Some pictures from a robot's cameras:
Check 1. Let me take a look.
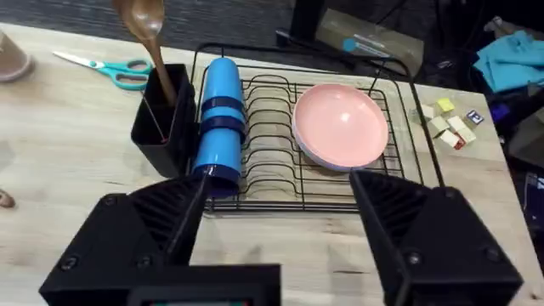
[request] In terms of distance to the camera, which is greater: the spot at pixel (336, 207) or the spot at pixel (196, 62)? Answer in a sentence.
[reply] The spot at pixel (196, 62) is the farther one.
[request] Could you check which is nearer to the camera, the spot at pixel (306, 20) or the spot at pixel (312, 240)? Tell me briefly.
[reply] The spot at pixel (312, 240), I think.
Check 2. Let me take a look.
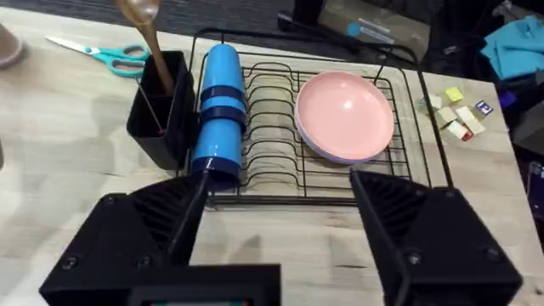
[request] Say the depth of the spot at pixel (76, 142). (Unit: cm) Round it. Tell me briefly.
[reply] 51 cm, roughly.
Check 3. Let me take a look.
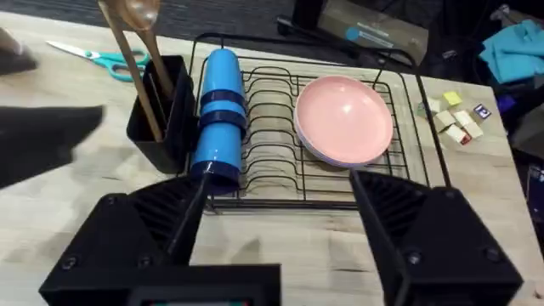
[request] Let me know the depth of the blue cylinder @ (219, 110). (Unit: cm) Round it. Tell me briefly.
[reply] 47 cm, roughly.
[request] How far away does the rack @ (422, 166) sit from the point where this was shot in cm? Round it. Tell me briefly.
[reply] Roughly 59 cm.
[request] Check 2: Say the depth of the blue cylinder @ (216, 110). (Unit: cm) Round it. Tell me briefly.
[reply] Depth: 47 cm.
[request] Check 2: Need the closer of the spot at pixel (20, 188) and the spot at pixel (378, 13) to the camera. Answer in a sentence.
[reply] That would be the spot at pixel (20, 188).
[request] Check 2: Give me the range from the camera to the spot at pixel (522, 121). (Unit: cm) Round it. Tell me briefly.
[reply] Maybe 160 cm.
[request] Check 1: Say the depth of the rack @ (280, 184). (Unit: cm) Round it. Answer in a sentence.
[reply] I'd say 55 cm.
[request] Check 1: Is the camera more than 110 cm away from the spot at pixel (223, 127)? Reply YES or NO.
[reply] NO
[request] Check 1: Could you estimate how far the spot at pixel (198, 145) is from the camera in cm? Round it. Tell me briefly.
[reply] 53 cm from the camera.
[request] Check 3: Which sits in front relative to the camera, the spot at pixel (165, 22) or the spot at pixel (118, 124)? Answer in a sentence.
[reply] The spot at pixel (118, 124) is nearer.
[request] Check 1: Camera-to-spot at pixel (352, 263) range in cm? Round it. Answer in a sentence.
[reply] The spot at pixel (352, 263) sits about 50 cm away.
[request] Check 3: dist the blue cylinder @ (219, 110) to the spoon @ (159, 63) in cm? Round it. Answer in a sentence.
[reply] I'd say 11 cm.
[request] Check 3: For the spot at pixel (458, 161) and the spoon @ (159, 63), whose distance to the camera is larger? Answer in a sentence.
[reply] The spot at pixel (458, 161), it's more distant.
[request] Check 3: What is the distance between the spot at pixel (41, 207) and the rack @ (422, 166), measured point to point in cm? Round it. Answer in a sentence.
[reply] That's roughly 64 cm.
